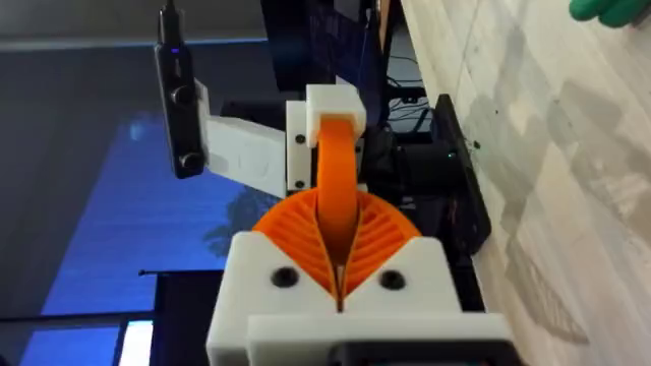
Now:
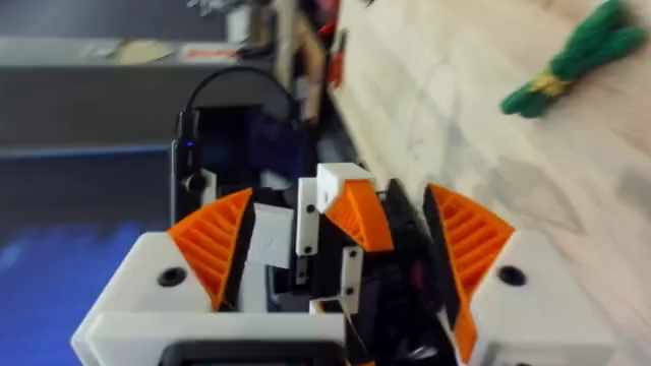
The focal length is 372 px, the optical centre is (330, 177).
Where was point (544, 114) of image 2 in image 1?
[639, 20]
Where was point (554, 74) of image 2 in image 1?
out of view
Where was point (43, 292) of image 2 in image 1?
[147, 175]
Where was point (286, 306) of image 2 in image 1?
hidden
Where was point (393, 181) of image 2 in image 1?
[443, 97]
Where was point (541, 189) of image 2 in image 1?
[612, 136]
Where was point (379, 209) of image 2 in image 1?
[353, 157]
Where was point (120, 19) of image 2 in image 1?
out of view
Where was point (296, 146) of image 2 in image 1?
[358, 47]
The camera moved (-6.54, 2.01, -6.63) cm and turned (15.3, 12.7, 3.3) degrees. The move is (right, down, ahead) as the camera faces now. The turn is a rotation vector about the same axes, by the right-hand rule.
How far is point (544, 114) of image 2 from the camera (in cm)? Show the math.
In image 1: (639, 20)
Lens distortion: small
Without the rotation = (639, 20) rotated by (-15.3, -12.7, -3.3) degrees = (500, 128)
Parallax in x = 500 - 544 = -44 px
Pixels from centre = 500 - 330 = 170 px
Depth = (focal length * move right - pixels from centre * move ahead) / parallax = (372 * (-6.54) - 170 * (-6.63)) / (-44) = (-2432.88 - (-1127.1)) / (-44) = -1305.78 / (-44) = 29.7 cm
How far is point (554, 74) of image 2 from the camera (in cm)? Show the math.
In image 1: out of view, so can't triangulate
Depth by eye ≈ 26.7 cm
